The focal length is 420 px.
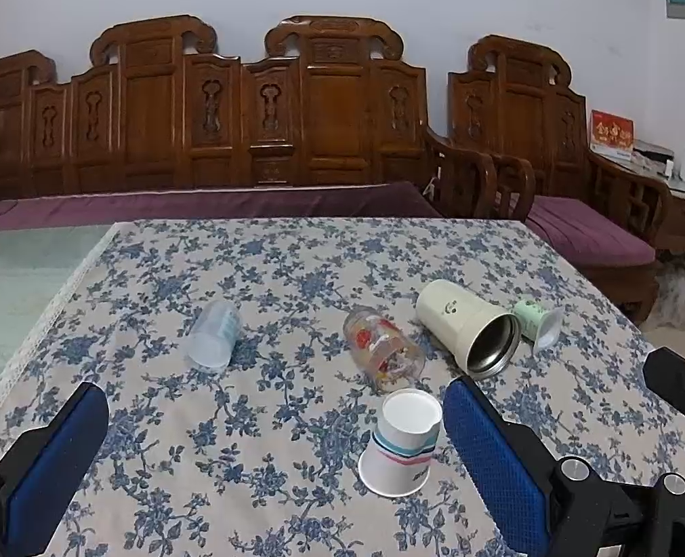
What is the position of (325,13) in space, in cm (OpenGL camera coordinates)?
(-3.0, 100.7, -136.2)

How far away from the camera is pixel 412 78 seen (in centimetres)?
146.5

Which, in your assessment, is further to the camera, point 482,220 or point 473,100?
point 473,100

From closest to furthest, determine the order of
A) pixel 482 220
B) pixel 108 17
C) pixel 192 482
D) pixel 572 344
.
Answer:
1. pixel 192 482
2. pixel 572 344
3. pixel 482 220
4. pixel 108 17

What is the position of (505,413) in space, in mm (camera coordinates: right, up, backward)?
(196, -157, -447)

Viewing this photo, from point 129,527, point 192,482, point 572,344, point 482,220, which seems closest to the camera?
point 129,527

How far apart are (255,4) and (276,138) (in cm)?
54.9

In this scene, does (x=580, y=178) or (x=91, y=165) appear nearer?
(x=91, y=165)

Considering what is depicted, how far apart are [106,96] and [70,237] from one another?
2.896 ft

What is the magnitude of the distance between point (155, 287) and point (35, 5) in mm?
1588

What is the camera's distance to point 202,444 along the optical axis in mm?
380

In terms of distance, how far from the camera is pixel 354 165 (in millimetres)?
1519

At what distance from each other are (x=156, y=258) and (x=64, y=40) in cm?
131.8

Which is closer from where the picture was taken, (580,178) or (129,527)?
(129,527)

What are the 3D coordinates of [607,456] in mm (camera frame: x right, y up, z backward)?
(315, -202, -380)

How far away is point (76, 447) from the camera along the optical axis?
8.2 centimetres

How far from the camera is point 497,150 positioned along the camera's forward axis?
1.58 m

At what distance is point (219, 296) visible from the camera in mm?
621

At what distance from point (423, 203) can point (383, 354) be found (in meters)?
1.01

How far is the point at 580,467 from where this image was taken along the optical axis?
0.241 feet

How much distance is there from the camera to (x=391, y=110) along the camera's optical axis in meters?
1.49

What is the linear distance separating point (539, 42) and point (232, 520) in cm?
196.7

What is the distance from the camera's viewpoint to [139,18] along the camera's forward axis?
1.25 metres
